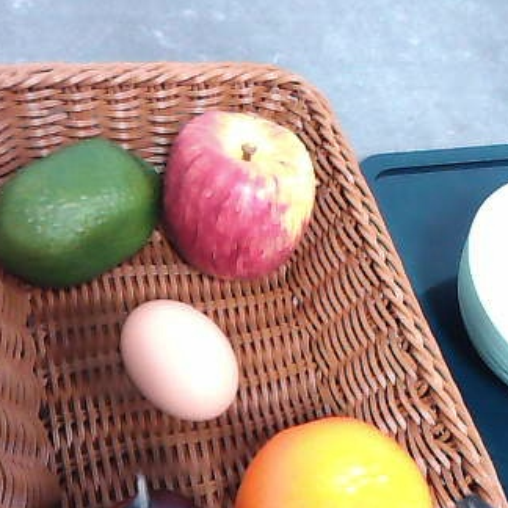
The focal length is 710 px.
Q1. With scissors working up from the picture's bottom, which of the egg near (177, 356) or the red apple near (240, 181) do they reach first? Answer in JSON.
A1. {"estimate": "the egg"}

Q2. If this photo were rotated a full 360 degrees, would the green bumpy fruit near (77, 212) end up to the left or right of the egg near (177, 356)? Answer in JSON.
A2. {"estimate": "left"}

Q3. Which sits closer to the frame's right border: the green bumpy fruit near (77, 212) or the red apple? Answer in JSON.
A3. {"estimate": "the red apple"}

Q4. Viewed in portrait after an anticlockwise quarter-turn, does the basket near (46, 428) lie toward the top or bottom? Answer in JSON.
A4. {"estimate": "bottom"}

